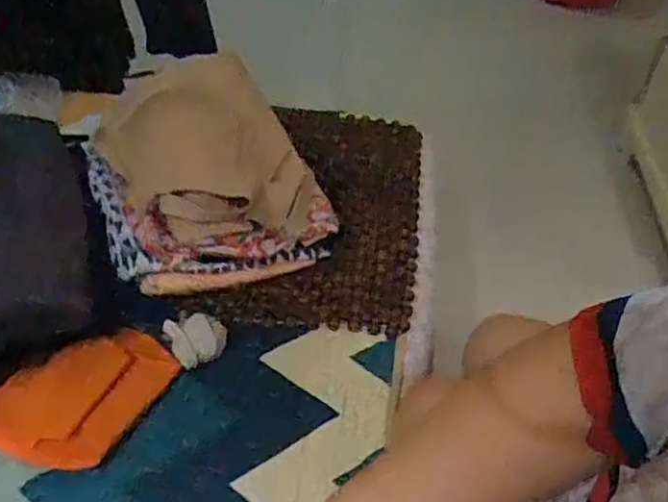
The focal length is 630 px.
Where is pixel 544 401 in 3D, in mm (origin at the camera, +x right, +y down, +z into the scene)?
(128, 91, 370)

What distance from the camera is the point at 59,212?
2.481 feet

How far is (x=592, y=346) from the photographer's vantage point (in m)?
0.367

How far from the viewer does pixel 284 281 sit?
2.607ft

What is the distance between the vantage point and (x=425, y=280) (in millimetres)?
851

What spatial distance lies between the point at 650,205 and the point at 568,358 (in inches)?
37.74

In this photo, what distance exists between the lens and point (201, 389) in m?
0.693

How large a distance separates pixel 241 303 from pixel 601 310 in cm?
49.4

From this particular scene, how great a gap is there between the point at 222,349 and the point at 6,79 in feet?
2.279

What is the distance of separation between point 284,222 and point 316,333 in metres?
0.138

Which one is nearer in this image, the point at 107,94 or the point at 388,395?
the point at 388,395

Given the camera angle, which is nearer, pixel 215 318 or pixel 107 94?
pixel 215 318

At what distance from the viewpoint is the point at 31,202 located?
0.747 metres

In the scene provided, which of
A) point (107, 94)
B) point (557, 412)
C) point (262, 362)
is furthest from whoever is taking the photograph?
point (107, 94)

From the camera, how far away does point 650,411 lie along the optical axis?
0.329m

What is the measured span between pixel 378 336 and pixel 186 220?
0.259 m

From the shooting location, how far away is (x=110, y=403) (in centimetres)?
68.3

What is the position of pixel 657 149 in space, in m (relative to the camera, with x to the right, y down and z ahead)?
(0.575, -0.180, 1.090)

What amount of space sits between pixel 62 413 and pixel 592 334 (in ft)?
1.805

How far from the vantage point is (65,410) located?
0.674 metres

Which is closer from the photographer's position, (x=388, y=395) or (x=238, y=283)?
(x=388, y=395)

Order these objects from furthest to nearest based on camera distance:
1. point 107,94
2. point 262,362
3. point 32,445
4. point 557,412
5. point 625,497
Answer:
point 107,94 > point 262,362 > point 32,445 > point 557,412 > point 625,497

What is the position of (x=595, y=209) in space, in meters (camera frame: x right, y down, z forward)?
(0.567, -0.090, 1.332)
